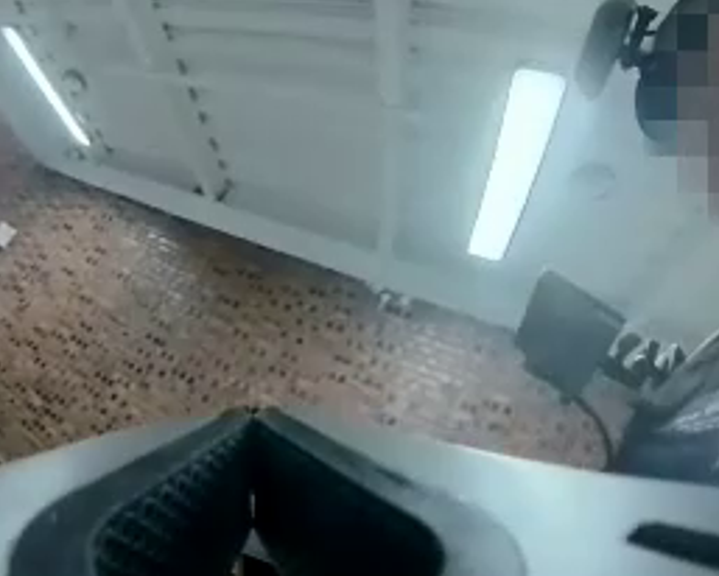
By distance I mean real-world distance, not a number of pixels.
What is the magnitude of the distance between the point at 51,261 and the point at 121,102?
5.136 feet

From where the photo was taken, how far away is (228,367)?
2729 mm

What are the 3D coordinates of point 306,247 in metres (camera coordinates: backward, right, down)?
(-3.142, -0.385, -0.295)

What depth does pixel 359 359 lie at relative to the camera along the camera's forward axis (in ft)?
9.07

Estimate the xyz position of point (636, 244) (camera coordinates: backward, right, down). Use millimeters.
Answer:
(-2412, 1629, -193)

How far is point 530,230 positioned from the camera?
2.64 meters

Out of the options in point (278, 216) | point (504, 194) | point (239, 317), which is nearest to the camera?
point (504, 194)

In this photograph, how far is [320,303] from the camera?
9.640 ft

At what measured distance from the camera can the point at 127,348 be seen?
277.1 centimetres

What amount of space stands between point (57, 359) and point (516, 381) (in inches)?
124.79

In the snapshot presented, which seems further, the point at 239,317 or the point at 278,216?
the point at 278,216

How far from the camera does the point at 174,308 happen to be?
114.80 inches

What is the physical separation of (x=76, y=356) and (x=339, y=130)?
98.02 inches

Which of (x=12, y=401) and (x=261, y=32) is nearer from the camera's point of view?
(x=261, y=32)

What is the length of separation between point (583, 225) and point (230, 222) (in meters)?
2.47

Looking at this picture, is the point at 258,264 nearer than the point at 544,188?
No

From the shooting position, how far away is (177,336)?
2.81 m

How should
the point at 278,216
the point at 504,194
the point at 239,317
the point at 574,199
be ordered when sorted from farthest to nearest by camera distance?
the point at 278,216, the point at 239,317, the point at 574,199, the point at 504,194

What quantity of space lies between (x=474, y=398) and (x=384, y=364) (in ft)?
1.88

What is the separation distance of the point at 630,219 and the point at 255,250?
244.6 centimetres

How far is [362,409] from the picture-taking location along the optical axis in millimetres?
2624

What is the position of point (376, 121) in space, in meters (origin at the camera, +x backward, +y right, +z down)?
(-2.277, 0.120, -0.915)

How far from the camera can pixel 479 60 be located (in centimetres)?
176.2
